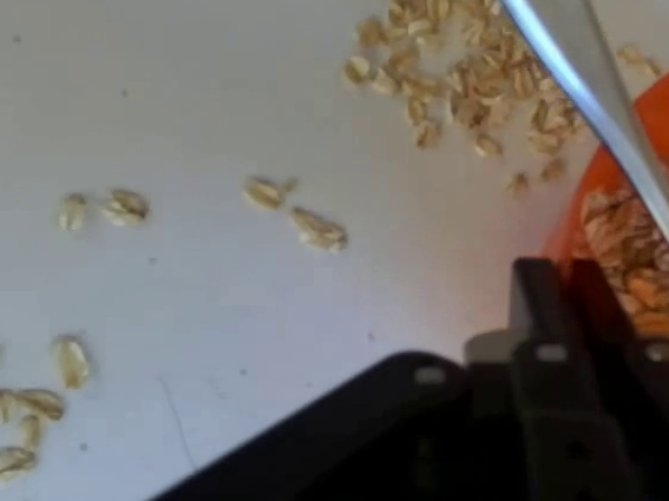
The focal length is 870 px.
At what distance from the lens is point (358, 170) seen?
8.51 inches

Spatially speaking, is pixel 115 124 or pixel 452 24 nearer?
pixel 115 124

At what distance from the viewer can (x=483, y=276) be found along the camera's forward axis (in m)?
0.22

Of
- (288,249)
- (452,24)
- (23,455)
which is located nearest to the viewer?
(23,455)

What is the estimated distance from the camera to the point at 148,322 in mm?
198

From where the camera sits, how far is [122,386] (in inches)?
7.65

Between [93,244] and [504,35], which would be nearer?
[93,244]

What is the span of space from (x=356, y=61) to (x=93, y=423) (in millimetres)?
107

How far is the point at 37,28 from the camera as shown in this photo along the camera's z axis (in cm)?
20.1

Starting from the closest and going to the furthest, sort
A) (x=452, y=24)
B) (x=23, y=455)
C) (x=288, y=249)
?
1. (x=23, y=455)
2. (x=288, y=249)
3. (x=452, y=24)

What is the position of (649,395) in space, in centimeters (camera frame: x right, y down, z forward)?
(4.3, 2.0, 11.5)

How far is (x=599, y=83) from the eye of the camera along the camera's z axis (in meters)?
0.14

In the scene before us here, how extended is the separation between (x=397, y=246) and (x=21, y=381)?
0.297 ft

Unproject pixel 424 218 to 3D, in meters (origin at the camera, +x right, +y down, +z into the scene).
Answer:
(0.023, -0.008, 0.219)

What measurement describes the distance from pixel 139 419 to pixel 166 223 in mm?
44

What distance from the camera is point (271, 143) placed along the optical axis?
0.21 metres

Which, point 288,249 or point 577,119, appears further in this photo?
point 577,119

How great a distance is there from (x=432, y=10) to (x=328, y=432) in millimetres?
152

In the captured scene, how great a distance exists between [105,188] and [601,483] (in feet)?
0.46

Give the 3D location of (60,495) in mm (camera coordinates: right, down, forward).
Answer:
(-57, 51, 188)

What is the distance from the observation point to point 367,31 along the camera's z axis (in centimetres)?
22.3

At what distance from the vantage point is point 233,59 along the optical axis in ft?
0.70

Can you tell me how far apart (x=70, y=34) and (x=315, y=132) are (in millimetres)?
61
